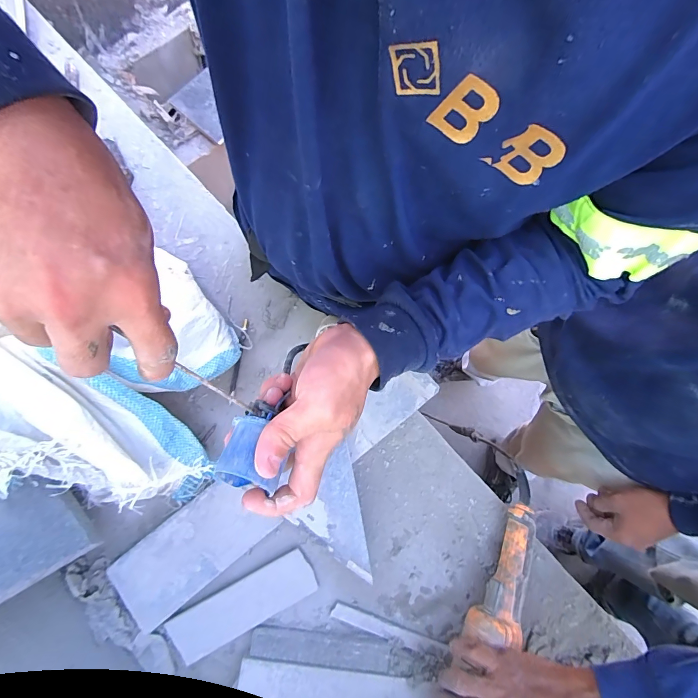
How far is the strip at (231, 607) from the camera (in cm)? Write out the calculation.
Edges: (173, 645), (311, 567)
Physical size ≈ 19.6 cm
Size in pixels = √((311 - 173)² + (645 - 567)²) = 159 px
Focal length ≈ 370 px
Distance = focal length · physical size / size in pixels = 370 · 19.6 / 159 = 45.6 cm
